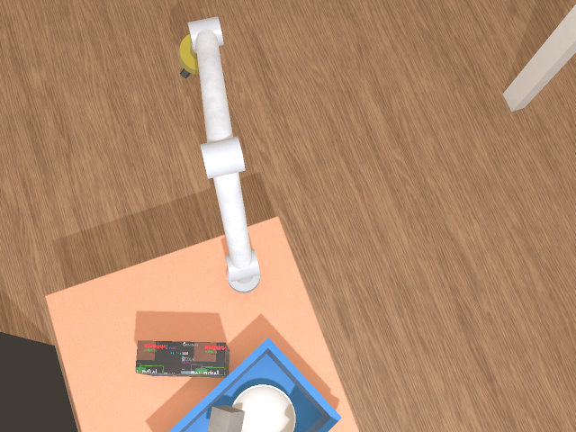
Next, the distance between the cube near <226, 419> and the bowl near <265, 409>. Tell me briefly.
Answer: Somewhere around 0.12 meters.
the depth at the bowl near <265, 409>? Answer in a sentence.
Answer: The camera is 1.35 meters from the bowl near <265, 409>.
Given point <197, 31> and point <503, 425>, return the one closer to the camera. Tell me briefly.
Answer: Closer: point <197, 31>
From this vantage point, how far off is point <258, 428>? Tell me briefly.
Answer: Roughly 1.33 meters from the viewpoint.
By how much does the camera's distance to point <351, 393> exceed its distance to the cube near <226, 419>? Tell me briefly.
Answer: Something like 0.80 meters.
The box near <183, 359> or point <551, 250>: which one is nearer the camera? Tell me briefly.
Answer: Closer: the box near <183, 359>
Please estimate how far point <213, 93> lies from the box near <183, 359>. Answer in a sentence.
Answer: The distance is about 0.48 meters.
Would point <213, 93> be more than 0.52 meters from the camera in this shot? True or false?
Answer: True.
